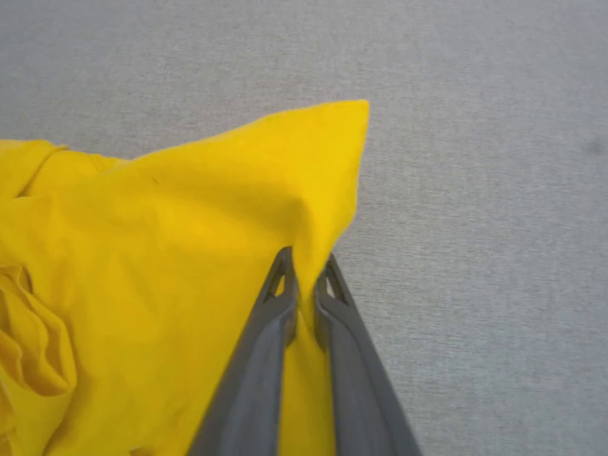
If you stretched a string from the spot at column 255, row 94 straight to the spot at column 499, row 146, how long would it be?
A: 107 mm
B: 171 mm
B
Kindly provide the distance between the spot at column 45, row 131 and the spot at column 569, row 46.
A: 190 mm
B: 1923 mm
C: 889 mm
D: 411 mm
D
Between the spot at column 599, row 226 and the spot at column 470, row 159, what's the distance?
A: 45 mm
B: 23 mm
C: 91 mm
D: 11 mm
C
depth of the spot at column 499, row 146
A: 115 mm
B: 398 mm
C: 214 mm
C
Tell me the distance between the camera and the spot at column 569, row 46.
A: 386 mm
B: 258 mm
B
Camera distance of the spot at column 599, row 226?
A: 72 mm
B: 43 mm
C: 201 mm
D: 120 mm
C
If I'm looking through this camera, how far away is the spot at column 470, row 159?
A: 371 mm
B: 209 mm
B
